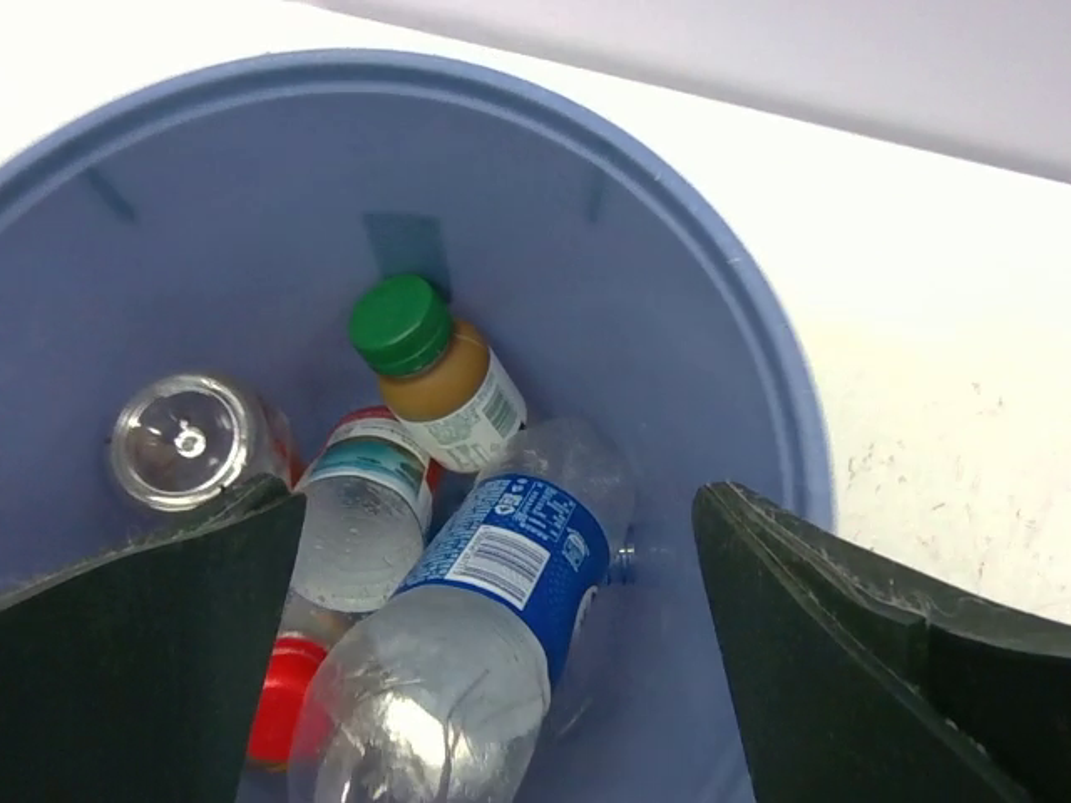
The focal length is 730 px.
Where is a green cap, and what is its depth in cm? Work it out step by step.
Pixel: (402, 325)
Edges: (359, 354), (440, 300)
Span in pixels = sqrt((440 - 359)^2 + (354 - 300)^2) = 97 px
Actual span ≈ 3.8 cm
Depth = focal length * actual span / span in pixels = 730 * 3.8 / 97 = 28.6 cm
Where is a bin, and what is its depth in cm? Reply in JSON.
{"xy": [176, 241], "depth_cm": 23.6}
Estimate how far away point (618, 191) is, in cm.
20.0
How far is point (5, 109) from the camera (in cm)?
55.4
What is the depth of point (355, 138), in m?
0.232
